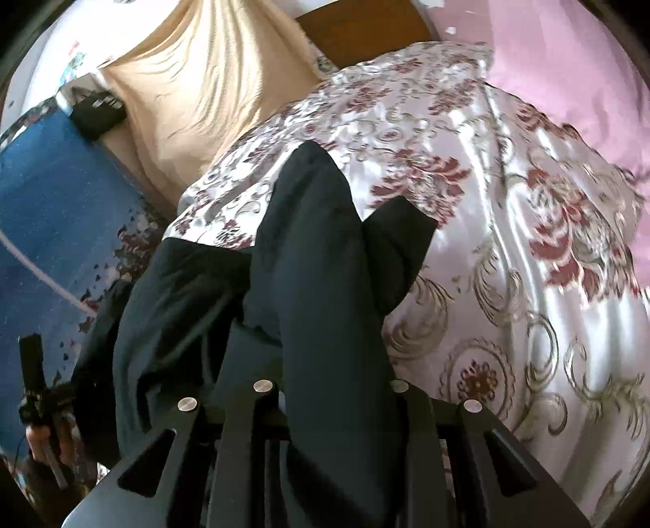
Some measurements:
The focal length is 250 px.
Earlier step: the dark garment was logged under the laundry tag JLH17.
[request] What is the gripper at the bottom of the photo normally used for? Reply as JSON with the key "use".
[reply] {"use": "grasping and holding objects"}
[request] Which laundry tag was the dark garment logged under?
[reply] The dark garment was logged under laundry tag JLH17.
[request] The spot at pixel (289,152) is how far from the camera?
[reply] 60.8 centimeters.
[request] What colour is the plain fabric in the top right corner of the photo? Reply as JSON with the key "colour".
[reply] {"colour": "pink"}
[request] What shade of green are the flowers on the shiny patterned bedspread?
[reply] The flowers on the shiny bedspread are not green but dark red.
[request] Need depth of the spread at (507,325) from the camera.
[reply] 16.2 centimeters.
